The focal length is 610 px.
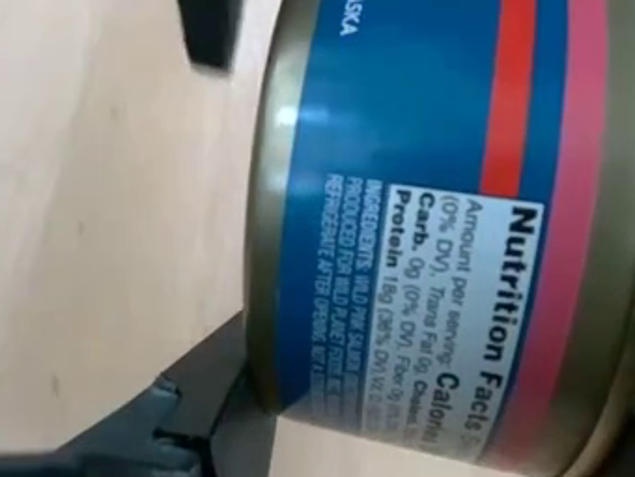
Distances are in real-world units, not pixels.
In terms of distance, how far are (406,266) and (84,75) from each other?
0.178 m

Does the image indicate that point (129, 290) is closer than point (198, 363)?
No

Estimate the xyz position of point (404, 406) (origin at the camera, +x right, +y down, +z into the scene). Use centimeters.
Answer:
(1.1, 2.1, 7.7)

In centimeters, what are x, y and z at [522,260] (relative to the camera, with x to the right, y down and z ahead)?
(2.2, 0.2, 6.6)

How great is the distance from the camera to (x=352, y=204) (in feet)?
0.226

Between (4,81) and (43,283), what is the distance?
72 mm

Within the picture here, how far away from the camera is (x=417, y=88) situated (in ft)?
0.220

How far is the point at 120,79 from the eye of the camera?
0.709ft

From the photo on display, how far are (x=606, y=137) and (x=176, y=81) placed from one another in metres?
0.188

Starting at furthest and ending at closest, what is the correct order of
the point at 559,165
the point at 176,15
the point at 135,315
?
the point at 176,15, the point at 135,315, the point at 559,165

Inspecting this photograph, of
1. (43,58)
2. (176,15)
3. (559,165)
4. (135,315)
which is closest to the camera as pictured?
(559,165)

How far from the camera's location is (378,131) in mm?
68

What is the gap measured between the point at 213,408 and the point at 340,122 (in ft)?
0.116

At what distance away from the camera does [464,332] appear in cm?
6.9

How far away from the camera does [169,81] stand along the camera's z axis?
0.224 m

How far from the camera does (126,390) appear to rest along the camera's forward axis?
166mm

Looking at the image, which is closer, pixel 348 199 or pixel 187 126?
pixel 348 199

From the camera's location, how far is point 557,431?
7.2 cm

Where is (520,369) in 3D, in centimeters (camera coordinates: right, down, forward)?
(2.3, 1.5, 6.9)

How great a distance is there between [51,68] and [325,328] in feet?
0.573

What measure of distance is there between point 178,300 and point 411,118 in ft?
0.434

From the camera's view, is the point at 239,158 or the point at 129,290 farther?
the point at 239,158

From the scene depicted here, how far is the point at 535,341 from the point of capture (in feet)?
0.222
